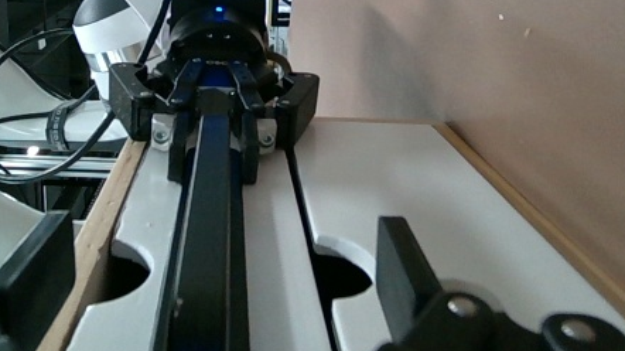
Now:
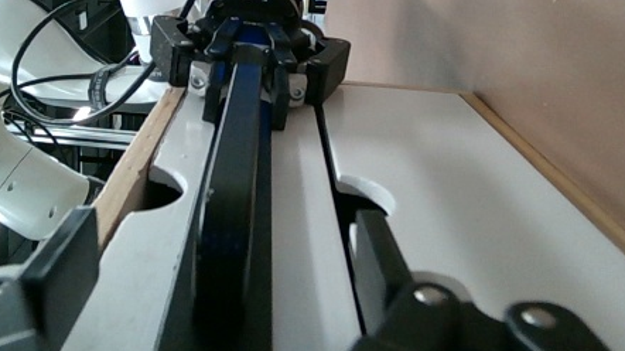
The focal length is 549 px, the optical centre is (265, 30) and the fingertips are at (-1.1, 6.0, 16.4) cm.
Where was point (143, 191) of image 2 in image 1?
[105, 271]
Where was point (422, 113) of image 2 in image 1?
[396, 151]
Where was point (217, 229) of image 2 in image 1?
[188, 346]
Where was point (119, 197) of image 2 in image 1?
[77, 285]
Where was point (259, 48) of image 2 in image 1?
[224, 92]
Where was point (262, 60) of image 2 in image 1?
[228, 105]
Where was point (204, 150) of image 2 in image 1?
[171, 217]
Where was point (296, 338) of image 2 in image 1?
out of view
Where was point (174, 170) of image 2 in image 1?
[139, 244]
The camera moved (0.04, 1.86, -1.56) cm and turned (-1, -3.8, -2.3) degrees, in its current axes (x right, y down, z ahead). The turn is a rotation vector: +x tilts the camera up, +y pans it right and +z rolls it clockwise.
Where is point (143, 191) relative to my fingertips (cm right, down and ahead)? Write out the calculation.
In image 1: (105, 271)
Lens distortion: small
Corrected for the turn = (105, 271) rotated by (1, 3.8, 2.3) degrees = (136, 250)
Disparity in y = 250 - 191 = 59 px
Pixels from centre = 250 - 30 = 220 px
Depth = (focal length * move down - pixels from centre * move ahead) / disparity = (549 * 1.86 - 220 * (-1.56)) / 59 = (1021.14 - (-343.2)) / 59 = 1364.34 / 59 = 23.1 cm
Right of the camera = (x - centre x) * depth / focal length = (143 - 265) * 23.1 / 549 = -5.1 cm
Down from the camera = (y - centre y) * depth / focal length = (191 - 30) * 23.1 / 549 = 6.8 cm
From the fingertips = (right, down, depth) - fingertips = (-5.1, 6.8, 23.1) - (-1.1, 6.0, 16.4) = (-4.0, 0.8, 6.7) cm
Is that point where the fingertips would close? no
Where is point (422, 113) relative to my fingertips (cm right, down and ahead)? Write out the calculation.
In image 1: (396, 151)
Lens distortion: small
Corrected for the turn = (396, 151) rotated by (1, 3.8, 2.3) degrees = (430, 149)
Disparity in y = 149 - 113 = 36 px
Pixels from centre = 149 - 30 = 119 px
Depth = (focal length * move down - pixels from centre * move ahead) / disparity = (549 * 1.86 - 119 * (-1.56)) / 36 = (1021.14 - (-185.64)) / 36 = 1206.78 / 36 = 33.5 cm
Right of the camera = (x - centre x) * depth / focal length = (422 - 265) * 33.5 / 549 = 9.6 cm
Down from the camera = (y - centre y) * depth / focal length = (113 - 30) * 33.5 / 549 = 5.1 cm
From the fingertips = (right, down, depth) - fingertips = (9.6, 5.1, 33.5) - (-1.1, 6.0, 16.4) = (10.7, -0.9, 17.1) cm
Is that point where the fingertips would close? no
